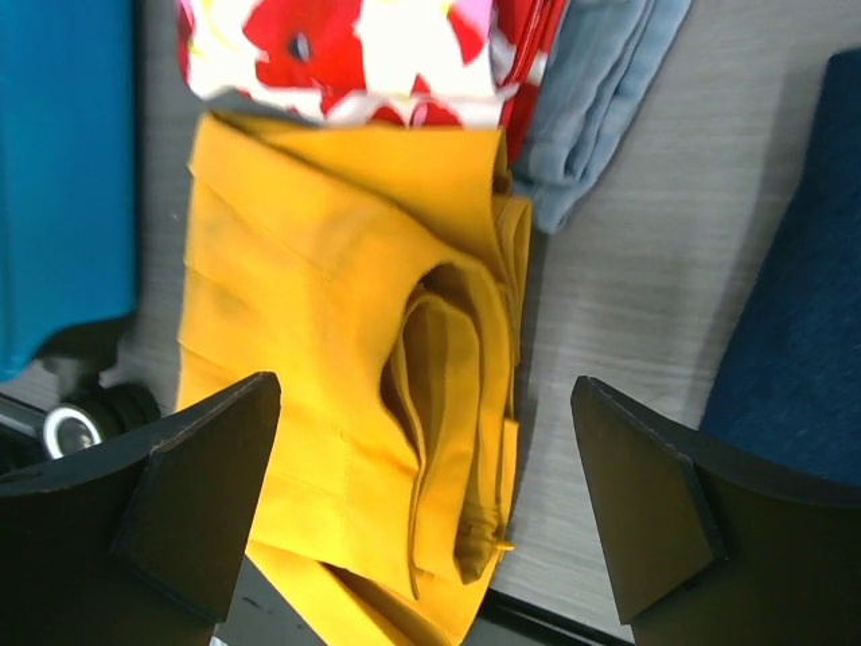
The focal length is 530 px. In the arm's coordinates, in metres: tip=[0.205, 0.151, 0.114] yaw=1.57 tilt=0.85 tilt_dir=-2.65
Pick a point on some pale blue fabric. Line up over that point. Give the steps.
Pale blue fabric: at (611, 46)
Going straight down, the gripper lands at: (509, 344)
Offset right in the picture: about 0.032 m
Offset up in the picture: about 0.111 m
Picture right, in the arm's axes = (cos(yaw), sin(yaw)) = (cos(1.57), sin(1.57)) = (0.001, 1.000)
Picture up, in the arm's axes = (-sin(yaw), cos(yaw)) = (-1.000, 0.001)
Move = offset right * picture right + offset up * picture up = 0.032 * (0.001, 1.000) + 0.111 * (-1.000, 0.001) = (-0.111, 0.032) m
New position = tip + move = (0.205, 0.151) + (-0.111, 0.032) = (0.094, 0.183) m
Length of the move = sqrt((-0.111)^2 + 0.032^2) = 0.116 m
Lined up to begin with (within 0.02 m)? 0.116 >= 0.02, so no
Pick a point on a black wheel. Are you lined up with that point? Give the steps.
Black wheel: at (90, 417)
Going straight down, the gripper lands at: (509, 344)
Offset right in the picture: about -0.272 m
Offset up in the picture: about -0.070 m
Picture right, in the arm's axes = (cos(yaw), sin(yaw)) = (cos(1.57), sin(1.57)) = (0.001, 1.000)
Picture up, in the arm's axes = (-sin(yaw), cos(yaw)) = (-1.000, 0.001)
Move = offset right * picture right + offset up * picture up = -0.272 * (0.001, 1.000) + (-0.070) * (-1.000, 0.001) = (0.070, -0.272) m
New position = tip + move = (0.205, 0.151) + (0.070, -0.272) = (0.275, -0.121) m
Length of the move = sqrt(0.070^2 + (-0.272)^2) = 0.281 m
Lined up (within 0.02 m)? 0.281 >= 0.02, so no
